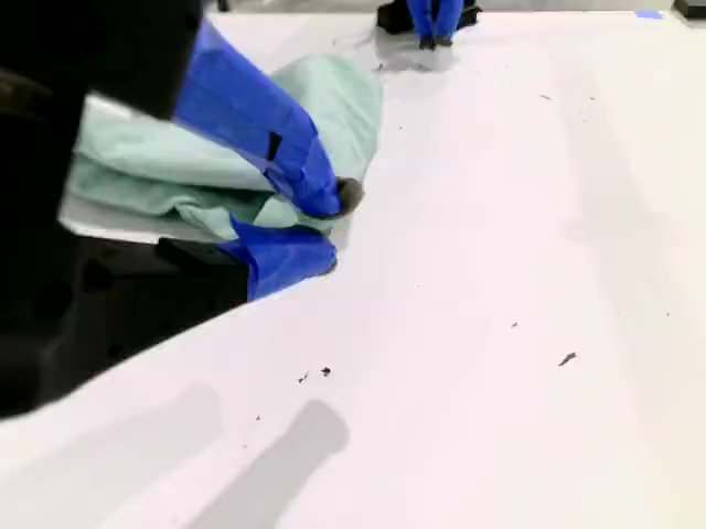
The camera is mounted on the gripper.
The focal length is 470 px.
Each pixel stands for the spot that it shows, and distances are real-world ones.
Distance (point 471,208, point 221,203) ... 110 millimeters
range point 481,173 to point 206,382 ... 162 millimeters
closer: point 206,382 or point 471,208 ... point 206,382
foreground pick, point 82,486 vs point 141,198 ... point 82,486
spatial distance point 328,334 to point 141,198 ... 116 millimeters
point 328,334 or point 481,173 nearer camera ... point 328,334
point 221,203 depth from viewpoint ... 207 millimeters
